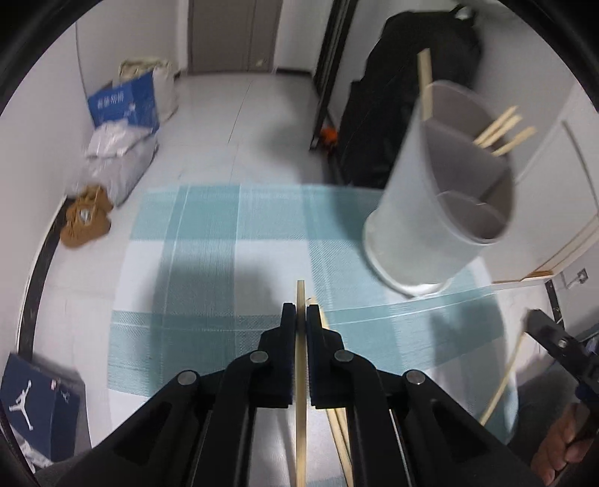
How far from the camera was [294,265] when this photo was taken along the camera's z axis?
0.743ft

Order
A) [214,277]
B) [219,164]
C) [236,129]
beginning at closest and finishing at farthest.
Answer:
[214,277]
[219,164]
[236,129]

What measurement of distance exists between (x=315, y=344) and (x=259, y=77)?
229.2 cm

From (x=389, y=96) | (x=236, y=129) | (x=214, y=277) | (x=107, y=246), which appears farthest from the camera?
(x=236, y=129)

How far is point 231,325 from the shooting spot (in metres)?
0.185

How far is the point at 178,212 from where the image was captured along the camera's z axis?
0.234 metres

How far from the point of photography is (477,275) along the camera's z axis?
0.851 ft

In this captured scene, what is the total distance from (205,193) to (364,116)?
14.31 inches

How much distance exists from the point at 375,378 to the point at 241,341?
0.139 metres

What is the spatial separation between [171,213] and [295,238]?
0.145m

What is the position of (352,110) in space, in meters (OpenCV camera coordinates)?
(0.126, -0.343, 0.456)

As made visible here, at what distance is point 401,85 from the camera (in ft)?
0.937

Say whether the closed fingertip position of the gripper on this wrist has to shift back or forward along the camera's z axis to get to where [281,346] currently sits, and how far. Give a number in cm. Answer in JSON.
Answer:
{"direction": "back", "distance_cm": 4.5}

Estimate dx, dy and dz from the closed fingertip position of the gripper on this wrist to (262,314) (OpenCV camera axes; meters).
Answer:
(-0.031, 0.016, 0.065)

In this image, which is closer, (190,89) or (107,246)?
(107,246)

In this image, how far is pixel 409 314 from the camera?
216 mm

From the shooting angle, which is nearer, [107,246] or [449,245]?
[449,245]

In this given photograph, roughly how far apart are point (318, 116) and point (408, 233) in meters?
0.914

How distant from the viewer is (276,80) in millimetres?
1606

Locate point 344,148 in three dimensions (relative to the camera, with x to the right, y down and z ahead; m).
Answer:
(0.110, -0.261, 0.509)

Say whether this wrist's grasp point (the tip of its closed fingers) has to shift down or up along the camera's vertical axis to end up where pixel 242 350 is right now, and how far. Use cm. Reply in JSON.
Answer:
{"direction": "down", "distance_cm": 4.3}

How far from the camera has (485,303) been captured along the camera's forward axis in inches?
9.33

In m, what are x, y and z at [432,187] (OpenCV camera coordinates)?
(0.092, -0.047, 0.136)

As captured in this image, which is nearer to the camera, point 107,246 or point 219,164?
point 107,246

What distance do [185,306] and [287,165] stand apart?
88.6cm

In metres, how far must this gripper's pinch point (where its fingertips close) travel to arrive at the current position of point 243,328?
0.077

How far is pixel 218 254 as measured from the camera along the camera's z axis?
0.217 meters
